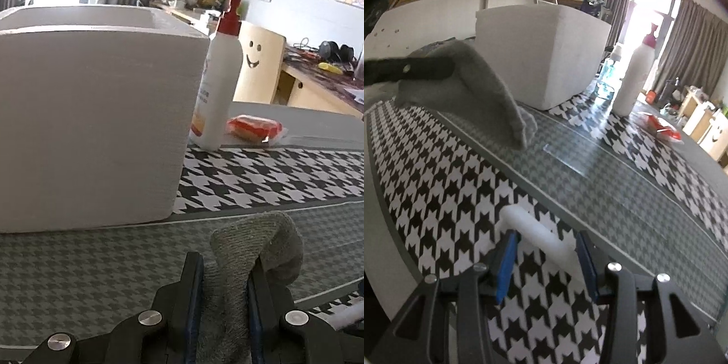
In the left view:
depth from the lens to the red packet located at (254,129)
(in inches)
16 inches.
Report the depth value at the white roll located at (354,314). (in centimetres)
19 centimetres.
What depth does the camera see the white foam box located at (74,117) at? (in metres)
0.18 metres.
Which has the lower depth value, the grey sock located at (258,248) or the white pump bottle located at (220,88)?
The grey sock.
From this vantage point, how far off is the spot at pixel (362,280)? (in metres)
0.21 metres.
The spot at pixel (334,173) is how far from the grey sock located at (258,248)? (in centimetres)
33 centimetres.
